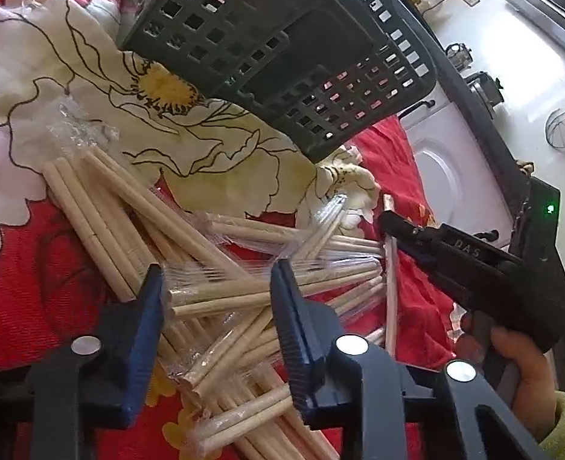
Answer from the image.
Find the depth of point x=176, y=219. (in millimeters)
142

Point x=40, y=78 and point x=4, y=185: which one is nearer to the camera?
point x=4, y=185

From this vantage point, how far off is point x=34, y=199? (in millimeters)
104

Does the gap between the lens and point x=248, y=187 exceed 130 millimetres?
Yes

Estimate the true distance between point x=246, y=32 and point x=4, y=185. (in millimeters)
136

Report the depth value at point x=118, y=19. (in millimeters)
169

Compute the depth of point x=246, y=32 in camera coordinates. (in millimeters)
169

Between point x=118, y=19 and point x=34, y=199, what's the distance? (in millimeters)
127

